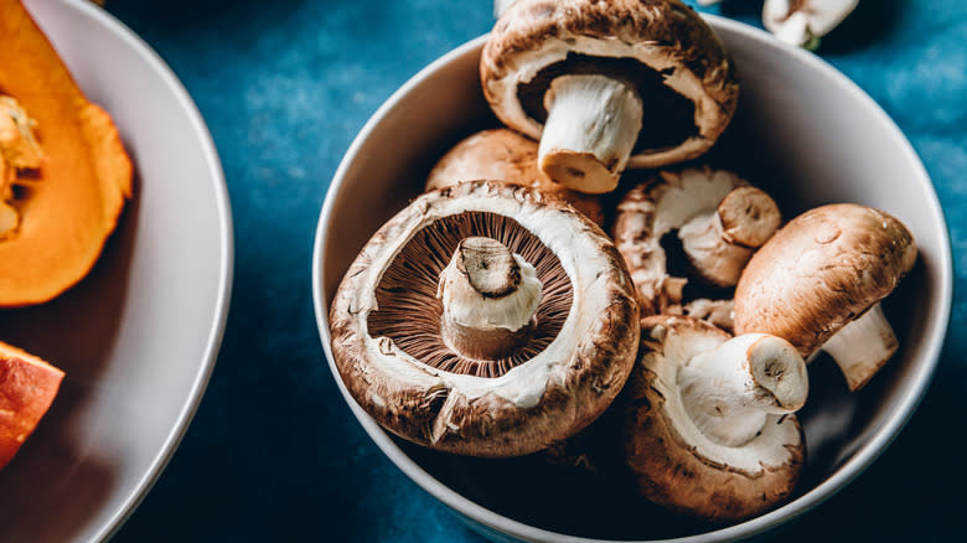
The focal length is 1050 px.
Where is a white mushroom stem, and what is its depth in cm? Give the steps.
Pixel: (743, 387)
Edge pixels: (686, 410), (803, 361)
Span in the image = sqrt((803 - 686)^2 + (410 - 361)^2) = 127 px
Actual span: about 3.0 cm
Depth = focal length * actual span / span in the image = 1050 * 3.0 / 127 = 24.8 cm
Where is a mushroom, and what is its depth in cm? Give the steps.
Pixel: (486, 320)
Edge pixels: (332, 332), (635, 310)
Span in the image = sqrt((635 - 332)^2 + (332 - 310)^2) = 304 px
Actual span: about 6.7 cm
Depth = focal length * actual span / span in the image = 1050 * 6.7 / 304 = 23.1 cm
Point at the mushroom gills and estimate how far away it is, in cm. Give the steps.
Pixel: (425, 308)
Edge pixels: (371, 313), (569, 283)
Span in the image = sqrt((569 - 371)^2 + (313 - 283)^2) = 200 px
Actual span: about 4.7 cm
Depth = focal length * actual span / span in the image = 1050 * 4.7 / 200 = 24.7 cm
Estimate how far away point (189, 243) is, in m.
0.304
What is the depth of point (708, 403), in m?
0.254
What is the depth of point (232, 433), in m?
0.313
